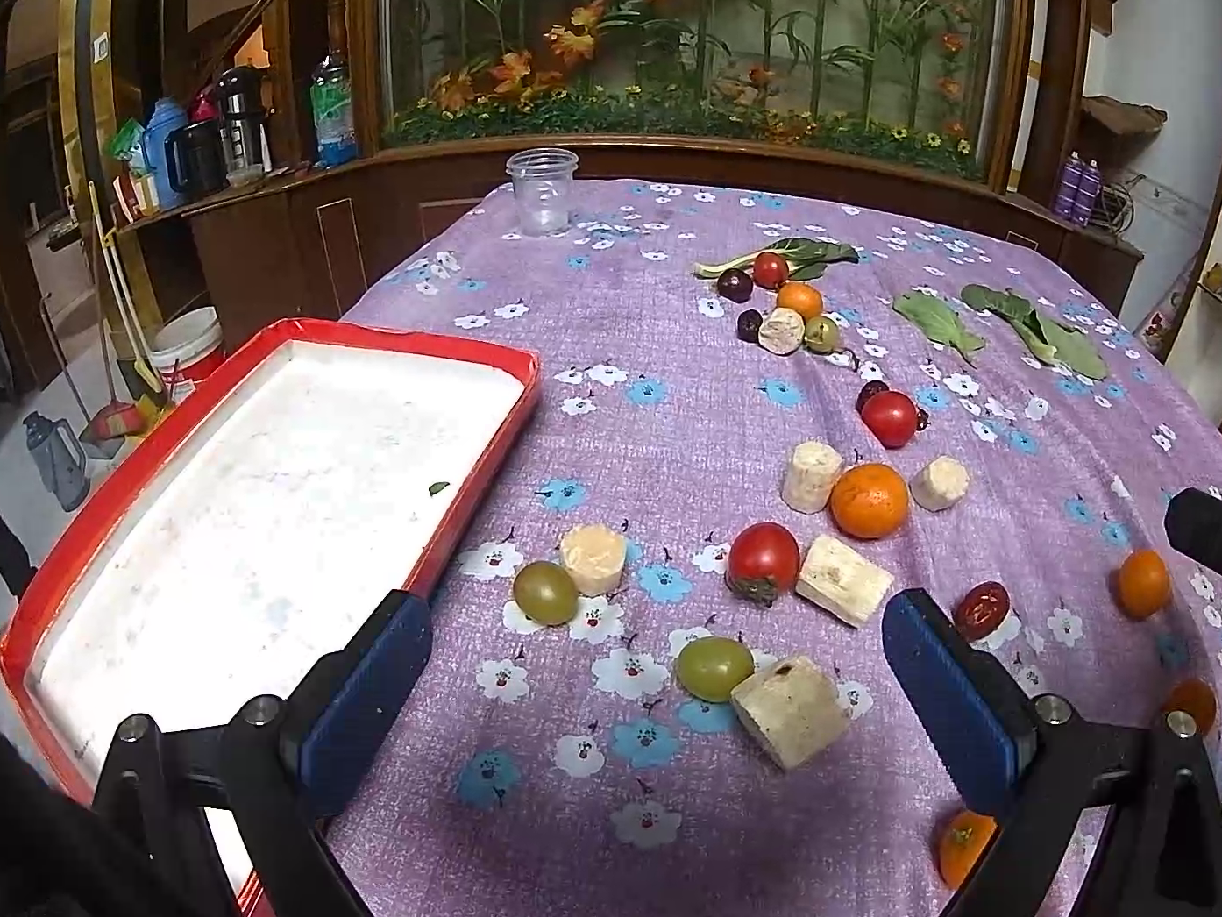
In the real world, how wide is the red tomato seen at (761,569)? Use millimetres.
28

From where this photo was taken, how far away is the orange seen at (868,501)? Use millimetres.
226

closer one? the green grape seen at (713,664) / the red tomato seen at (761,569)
green grape

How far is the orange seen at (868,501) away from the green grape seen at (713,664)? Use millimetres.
105

